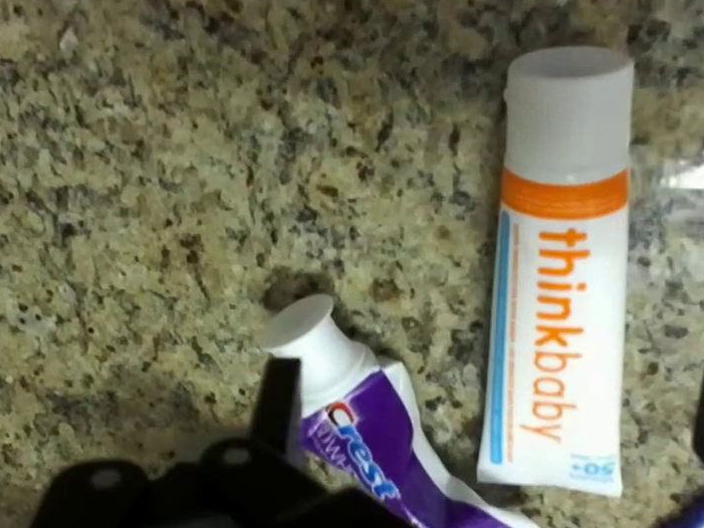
**Question:** which one closer to camera, the speckled worktop seen at (132,159) or the white thinkbaby tube seen at (561,339)?
**Answer:** The white thinkbaby tube

**Question:** How far away from the viewer does the crumpled purple-and-white Crest tube seen at (372,439) sit?
**Answer:** About 26 cm

**Question:** Depth to the spot at (510,88), please.
**Answer:** About 21 cm

